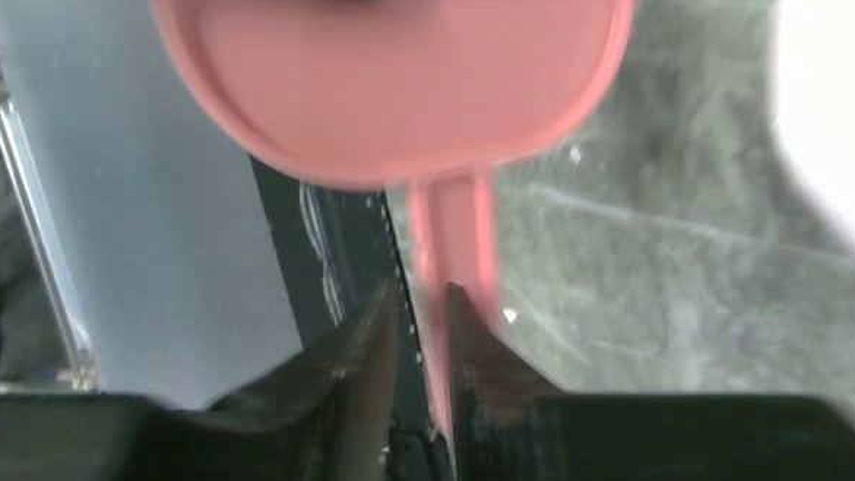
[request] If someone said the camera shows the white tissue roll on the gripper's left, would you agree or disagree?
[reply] disagree
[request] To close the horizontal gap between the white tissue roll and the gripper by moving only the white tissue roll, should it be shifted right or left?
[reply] left
